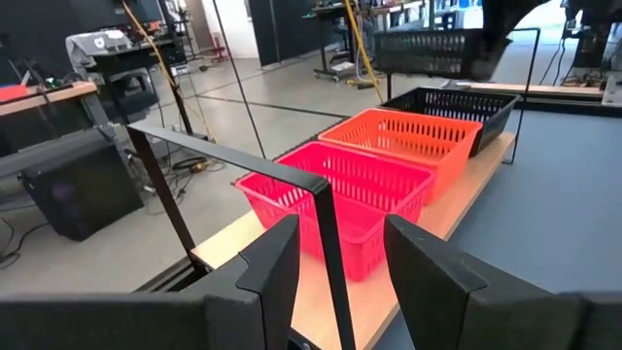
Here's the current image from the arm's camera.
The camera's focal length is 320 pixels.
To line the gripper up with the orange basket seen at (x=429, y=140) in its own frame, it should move 14cm right and 4cm down.
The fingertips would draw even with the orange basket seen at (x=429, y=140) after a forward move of 31cm.
